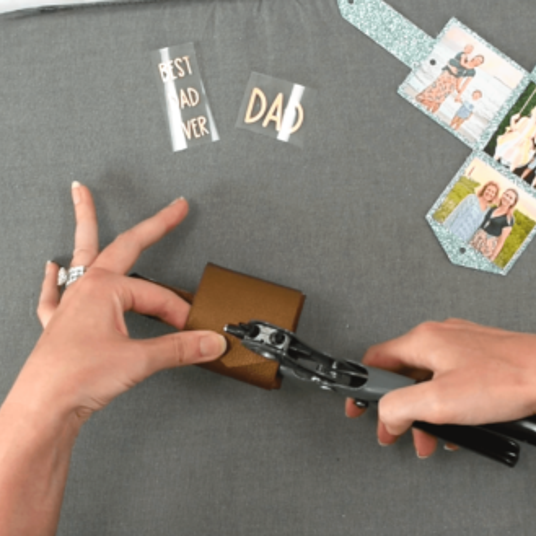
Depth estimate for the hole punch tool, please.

48.8cm.

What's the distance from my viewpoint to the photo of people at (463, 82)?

62.0cm.

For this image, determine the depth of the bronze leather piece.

54.2cm.

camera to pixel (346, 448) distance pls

58.7cm.

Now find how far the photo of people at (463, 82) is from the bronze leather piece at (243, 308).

25.1cm.

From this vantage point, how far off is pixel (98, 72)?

62.1cm.

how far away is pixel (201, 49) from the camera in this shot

62.5cm.

